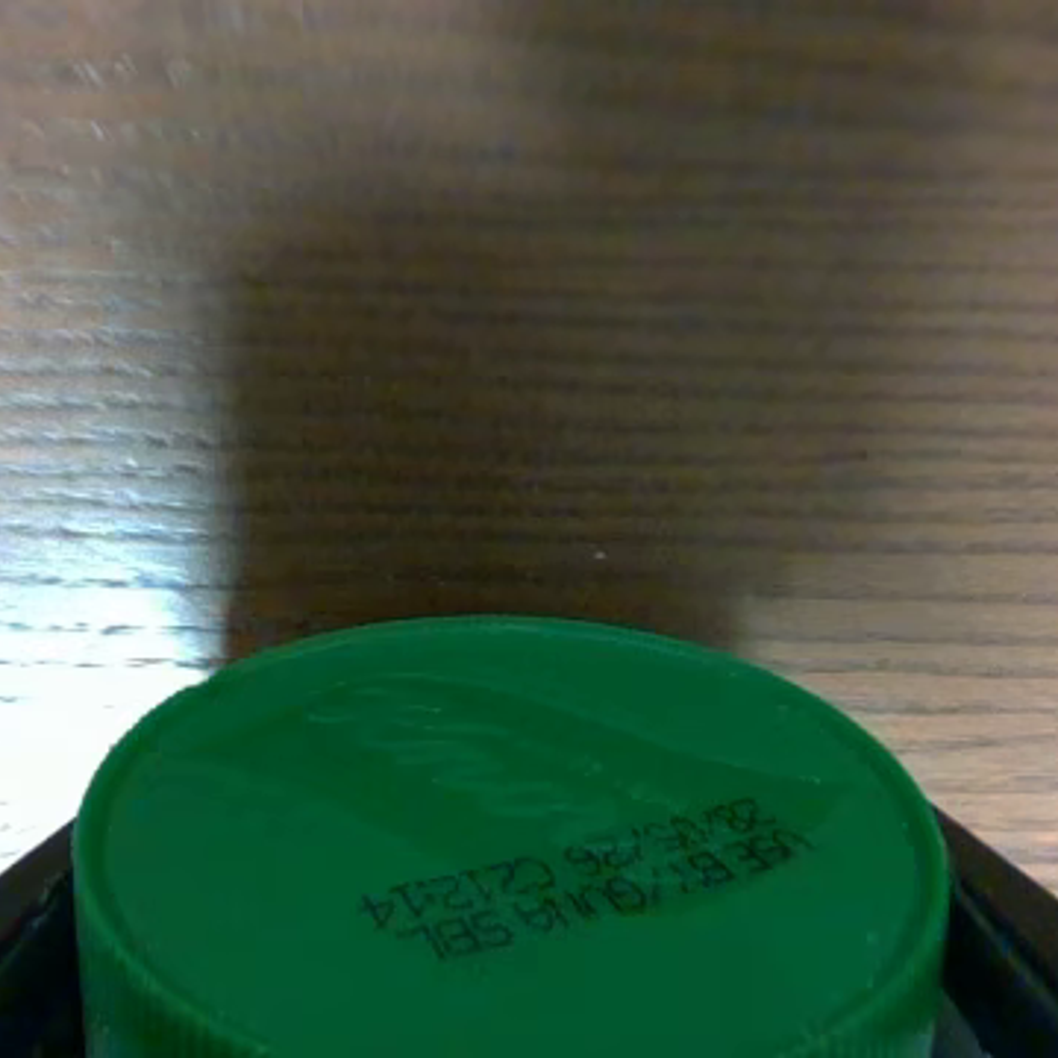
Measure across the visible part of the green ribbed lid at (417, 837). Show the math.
Physical span: about 6.4 cm
Endpoints: (74, 837), (938, 837)
Span in the image = 938 - 74 = 864 px
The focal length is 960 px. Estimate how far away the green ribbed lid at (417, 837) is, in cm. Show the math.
Depth = focal length * physical span / span in the image = 960 * 6.4 / 864 = 7.1 cm
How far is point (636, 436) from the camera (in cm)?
11.6
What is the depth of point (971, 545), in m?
0.122
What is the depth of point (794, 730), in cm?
8.2
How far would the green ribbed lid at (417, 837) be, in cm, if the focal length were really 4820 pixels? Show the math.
Depth = focal length * physical span / span in the image = 4820 * 6.4 / 864 = 35.7 cm
